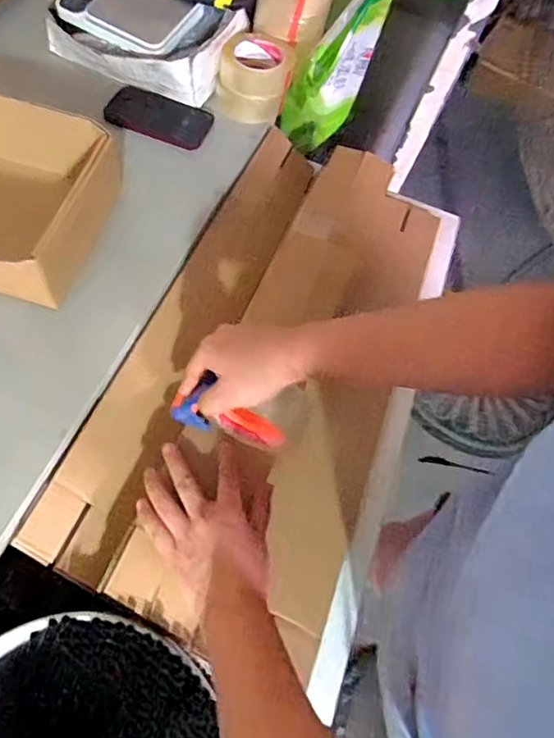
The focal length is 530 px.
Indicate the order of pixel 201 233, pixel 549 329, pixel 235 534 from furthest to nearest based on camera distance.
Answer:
pixel 201 233, pixel 235 534, pixel 549 329

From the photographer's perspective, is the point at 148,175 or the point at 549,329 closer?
the point at 549,329

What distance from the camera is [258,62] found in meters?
0.75

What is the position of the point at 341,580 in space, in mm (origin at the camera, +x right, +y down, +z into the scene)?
(52, 202, 625)

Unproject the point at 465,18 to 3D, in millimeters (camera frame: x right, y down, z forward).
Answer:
(260, -502, 707)

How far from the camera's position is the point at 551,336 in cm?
38.6

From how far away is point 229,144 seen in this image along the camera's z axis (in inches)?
28.97

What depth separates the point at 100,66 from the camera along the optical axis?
2.302 ft

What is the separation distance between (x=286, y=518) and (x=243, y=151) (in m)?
0.50

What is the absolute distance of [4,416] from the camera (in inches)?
24.30

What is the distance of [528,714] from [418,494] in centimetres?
35.4

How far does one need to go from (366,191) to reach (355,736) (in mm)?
666

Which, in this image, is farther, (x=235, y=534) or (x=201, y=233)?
(x=201, y=233)

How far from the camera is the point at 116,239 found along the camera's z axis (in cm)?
65.0

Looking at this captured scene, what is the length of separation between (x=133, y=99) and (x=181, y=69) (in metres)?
0.10

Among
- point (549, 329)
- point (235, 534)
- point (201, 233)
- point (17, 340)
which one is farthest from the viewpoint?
point (201, 233)

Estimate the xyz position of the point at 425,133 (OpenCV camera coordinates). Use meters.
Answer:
(0.247, -0.422, 0.905)

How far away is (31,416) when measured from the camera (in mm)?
638

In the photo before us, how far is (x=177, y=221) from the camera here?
26.81 inches

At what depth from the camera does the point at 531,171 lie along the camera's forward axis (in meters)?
0.99

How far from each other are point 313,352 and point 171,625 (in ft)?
0.93

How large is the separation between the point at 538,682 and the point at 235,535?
28.2cm

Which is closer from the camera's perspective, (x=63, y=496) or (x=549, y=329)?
(x=549, y=329)
